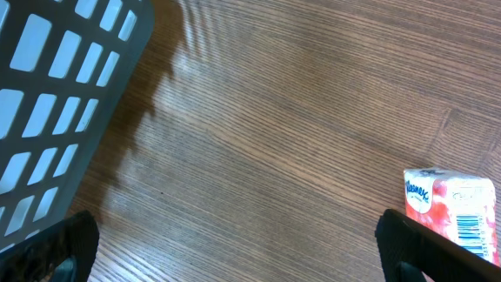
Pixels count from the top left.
(1) Need the left-right offset of the small red-and-pink packet wrt the fingertips. Give it in centimetres. Count right as positive.
Solution: 12.4
(2) How far ahead of the fingertips, along the gripper's axis, is the small red-and-pink packet in centimetres?
Solution: 5.8
